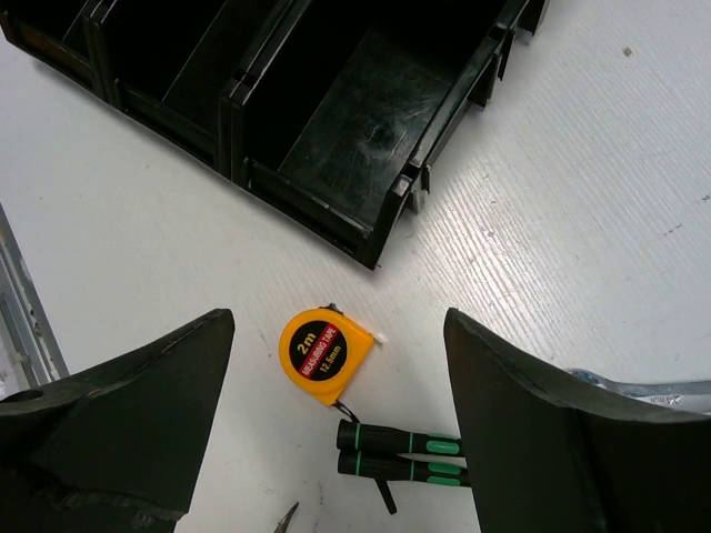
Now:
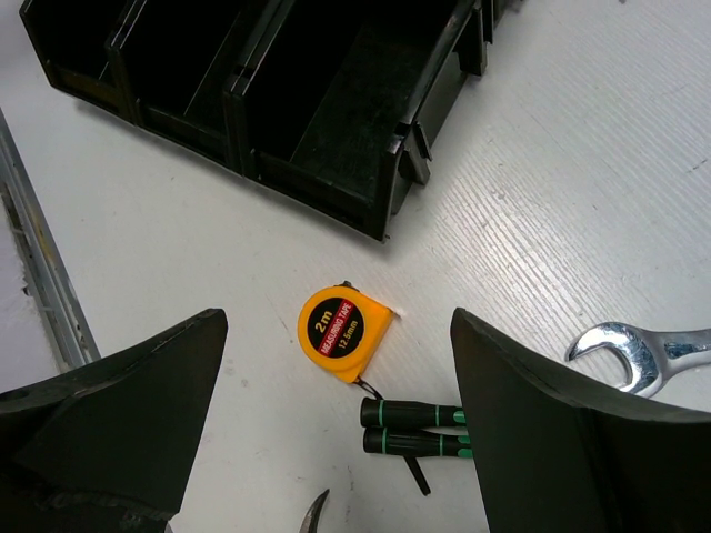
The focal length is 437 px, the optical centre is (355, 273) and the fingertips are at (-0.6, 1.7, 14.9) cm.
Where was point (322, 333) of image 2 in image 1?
[304, 355]
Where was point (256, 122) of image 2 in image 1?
[252, 131]
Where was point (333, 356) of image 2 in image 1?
[314, 379]
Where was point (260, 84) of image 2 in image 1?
[261, 93]
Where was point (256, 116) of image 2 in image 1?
[253, 124]
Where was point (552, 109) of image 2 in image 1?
[549, 153]
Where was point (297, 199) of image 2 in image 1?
[288, 214]
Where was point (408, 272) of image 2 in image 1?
[393, 299]
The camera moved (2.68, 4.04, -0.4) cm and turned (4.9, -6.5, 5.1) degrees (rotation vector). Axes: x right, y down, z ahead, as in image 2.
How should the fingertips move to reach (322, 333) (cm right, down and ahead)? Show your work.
In image 1: (304, 355)
Lens distortion: small
Corrected for the turn = (304, 355) rotated by (-4.9, 6.5, -5.1) degrees = (363, 396)
Parallax in y = 396 − 333 = 63 px
Pixels from centre = 396 − 273 = 123 px
Depth = (focal length × move down − pixels from centre × move ahead) ÷ parallax = (437 × 4.04 − 123 × (-0.4)) ÷ 63 = (1765.48 − (-49.2)) ÷ 63 = 1814.68 ÷ 63 = 28.8 cm
Right of the camera = (x − centre x) × depth ÷ focal length = (322 − 355) × 28.8 ÷ 437 = -2.2 cm
Down from the camera = (y − centre y) × depth ÷ focal length = (333 − 273) × 28.8 ÷ 437 = 4.0 cm
Offset = (right, down, depth) − fingertips = (-2.2, 4.0, 28.8) − (-0.6, 1.7, 14.9) = (-1.6, 2.3, 13.9) cm
Between the fingers? no
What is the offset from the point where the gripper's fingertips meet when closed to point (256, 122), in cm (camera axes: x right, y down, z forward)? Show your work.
In image 1: (252, 131)
Lens distortion: small
Corrected for the turn = (252, 131) rotated by (-4.9, 6.5, -5.1) degrees = (295, 181)
Parallax in y = 181 − 122 = 59 px
Pixels from centre = 181 − 273 = -92 px
Depth = (focal length × move down − pixels from centre × move ahead) ÷ parallax = (437 × 4.04 − (-92) × (-0.4)) ÷ 59 = (1765.48 − 36.8) ÷ 59 = 1728.68 ÷ 59 = 29.3 cm
Right of the camera = (x − centre x) × depth ÷ focal length = (256 − 355) × 29.3 ÷ 437 = -6.6 cm
Down from the camera = (y − centre y) × depth ÷ focal length = (122 − 273) × 29.3 ÷ 437 = -10.1 cm
Offset = (right, down, depth) − fingertips = (-6.6, -10.1, 29.3) − (-0.6, 1.7, 14.9) = (-6.0, -11.8, 14.4) cm
Between the fingers? no
